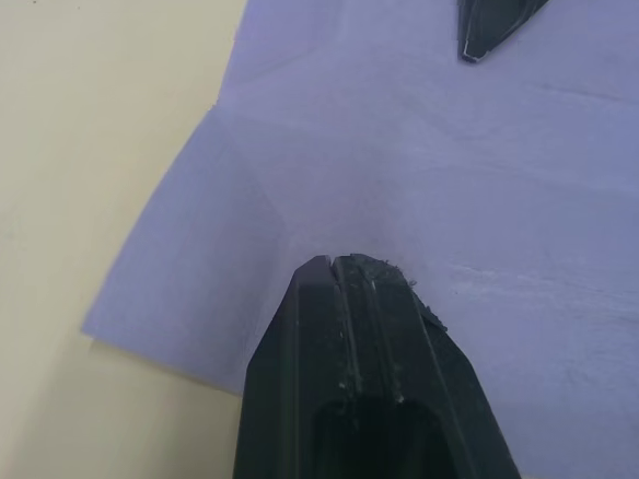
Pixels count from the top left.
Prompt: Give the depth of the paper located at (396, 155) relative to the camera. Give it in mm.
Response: 111 mm

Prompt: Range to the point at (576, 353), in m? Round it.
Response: 0.09 m

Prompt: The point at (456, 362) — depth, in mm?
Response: 65 mm

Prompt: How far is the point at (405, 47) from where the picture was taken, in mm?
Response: 125 mm

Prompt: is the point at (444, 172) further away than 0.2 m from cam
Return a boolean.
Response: False

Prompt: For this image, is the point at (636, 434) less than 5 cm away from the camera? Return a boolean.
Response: False

